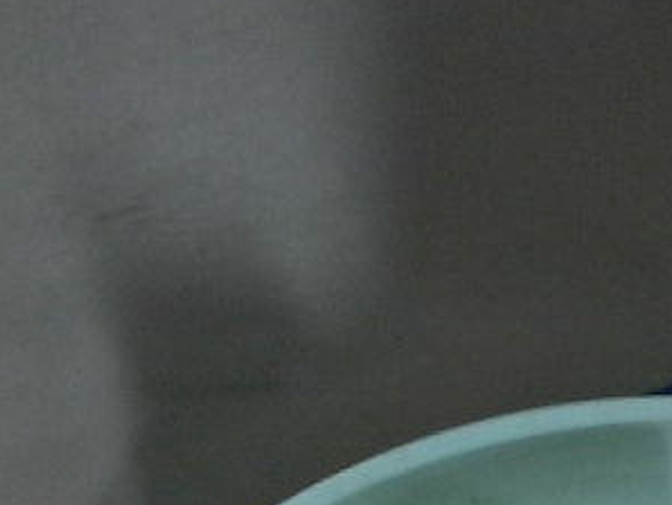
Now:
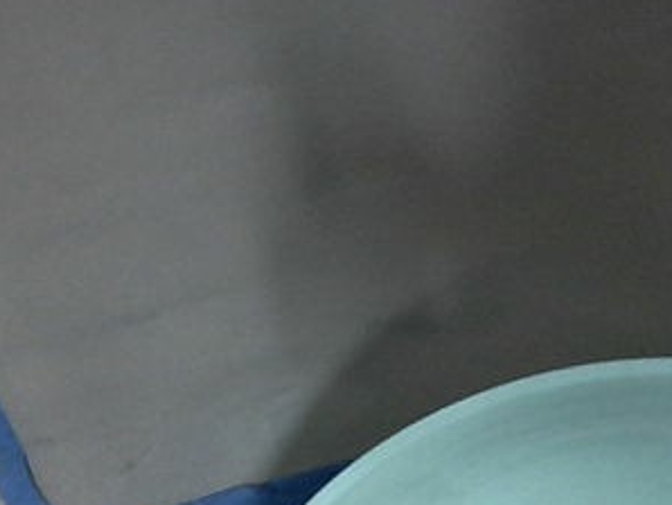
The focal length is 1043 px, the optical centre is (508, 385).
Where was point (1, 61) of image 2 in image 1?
out of view
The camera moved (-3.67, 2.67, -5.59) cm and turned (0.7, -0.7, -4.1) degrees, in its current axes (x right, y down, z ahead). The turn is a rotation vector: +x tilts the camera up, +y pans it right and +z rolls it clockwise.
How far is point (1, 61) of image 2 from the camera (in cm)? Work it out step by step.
In image 1: out of view, so can't triangulate
Estimated depth ~ 18.5 cm
